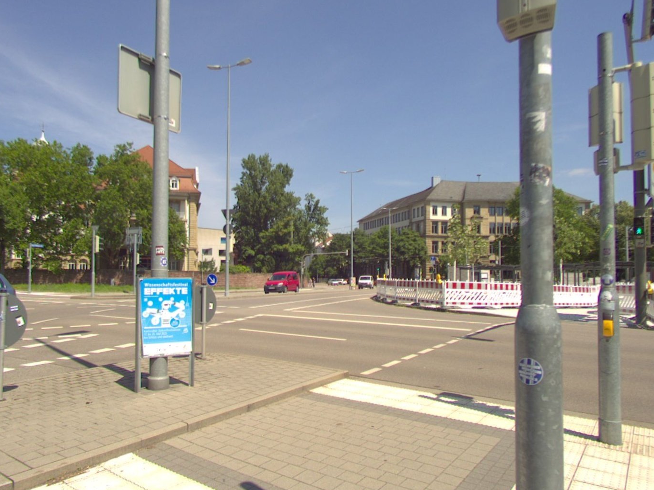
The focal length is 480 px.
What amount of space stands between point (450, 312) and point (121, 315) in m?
12.1

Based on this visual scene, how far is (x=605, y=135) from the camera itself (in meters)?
4.48

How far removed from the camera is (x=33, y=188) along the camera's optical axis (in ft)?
181

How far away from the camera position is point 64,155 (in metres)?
57.9

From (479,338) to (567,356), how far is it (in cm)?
227

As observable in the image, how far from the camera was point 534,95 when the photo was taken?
6.30 ft

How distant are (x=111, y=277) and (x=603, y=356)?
63148 millimetres

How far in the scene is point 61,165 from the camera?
58301 millimetres

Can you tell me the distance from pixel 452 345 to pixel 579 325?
22.4 feet

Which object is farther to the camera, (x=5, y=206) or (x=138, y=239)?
(x=5, y=206)

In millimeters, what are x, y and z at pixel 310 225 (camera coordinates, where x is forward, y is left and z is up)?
(76815, 2845, 2919)

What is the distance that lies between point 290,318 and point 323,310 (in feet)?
12.0

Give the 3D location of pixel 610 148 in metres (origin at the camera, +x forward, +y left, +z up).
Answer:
(4.46, -2.42, 0.81)

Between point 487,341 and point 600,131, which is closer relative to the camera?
point 600,131

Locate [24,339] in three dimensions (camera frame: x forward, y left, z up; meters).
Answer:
(10.08, 6.82, -2.07)

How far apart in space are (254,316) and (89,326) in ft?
16.5

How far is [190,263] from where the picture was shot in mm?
77602

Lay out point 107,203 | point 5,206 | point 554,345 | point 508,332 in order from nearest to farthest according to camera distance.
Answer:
1. point 554,345
2. point 508,332
3. point 5,206
4. point 107,203

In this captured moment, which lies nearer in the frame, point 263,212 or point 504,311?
point 504,311

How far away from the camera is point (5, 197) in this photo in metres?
44.6

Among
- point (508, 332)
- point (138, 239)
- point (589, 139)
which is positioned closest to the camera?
point (589, 139)

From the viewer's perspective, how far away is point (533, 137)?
1.89 meters

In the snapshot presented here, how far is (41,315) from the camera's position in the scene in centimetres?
1530
